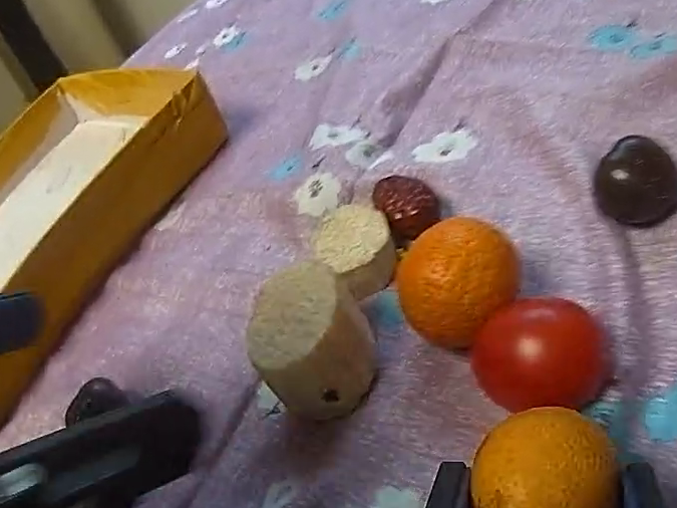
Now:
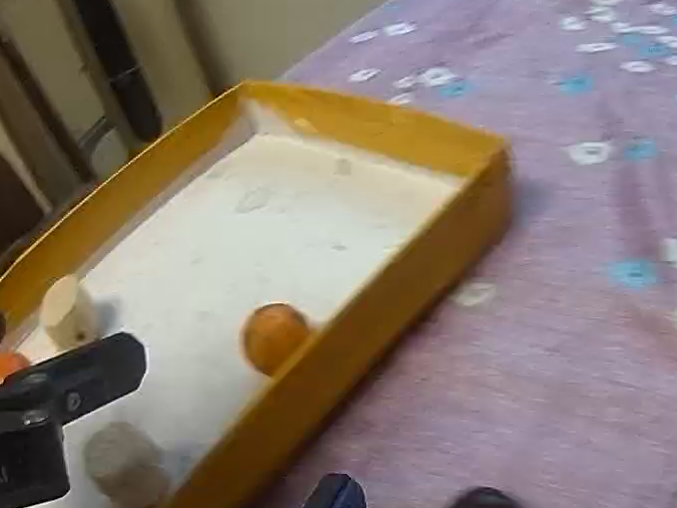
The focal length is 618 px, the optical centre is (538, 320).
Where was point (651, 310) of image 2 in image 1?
[280, 196]
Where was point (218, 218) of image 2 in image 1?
[34, 201]
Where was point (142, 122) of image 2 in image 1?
hidden
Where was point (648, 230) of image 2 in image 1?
[321, 124]
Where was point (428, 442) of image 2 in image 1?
[101, 351]
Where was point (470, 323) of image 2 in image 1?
[160, 244]
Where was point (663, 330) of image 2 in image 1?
[289, 213]
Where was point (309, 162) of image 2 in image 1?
[103, 137]
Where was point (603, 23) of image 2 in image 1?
out of view
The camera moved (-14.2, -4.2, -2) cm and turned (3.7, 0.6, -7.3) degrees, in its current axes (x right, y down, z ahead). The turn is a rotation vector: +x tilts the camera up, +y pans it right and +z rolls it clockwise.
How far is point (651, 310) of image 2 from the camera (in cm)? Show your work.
Same point in image 1: (280, 196)
Lens distortion: too large to triangulate
Estimated depth ≈ 25.0 cm
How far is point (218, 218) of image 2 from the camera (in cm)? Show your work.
Same point in image 1: (34, 201)
Lens distortion: too large to triangulate
Estimated depth ≈ 33.3 cm
